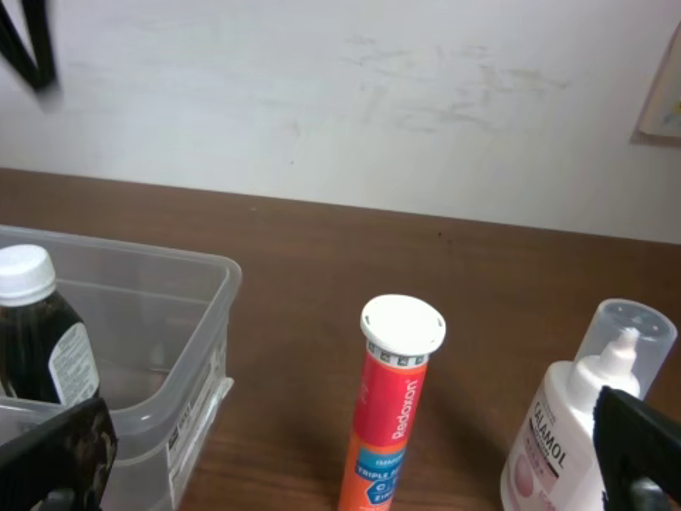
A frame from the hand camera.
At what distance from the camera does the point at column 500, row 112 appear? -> 558 millimetres
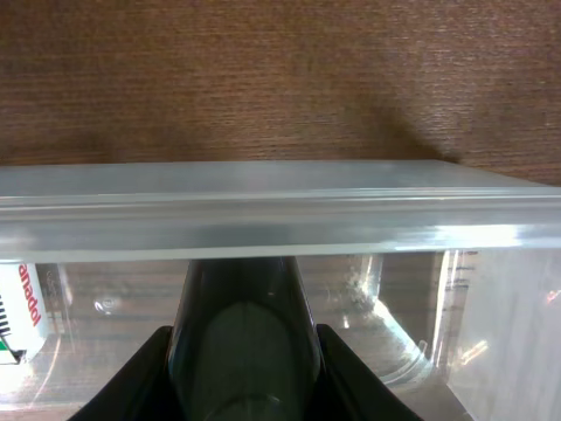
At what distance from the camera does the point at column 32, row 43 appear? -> 128 millimetres
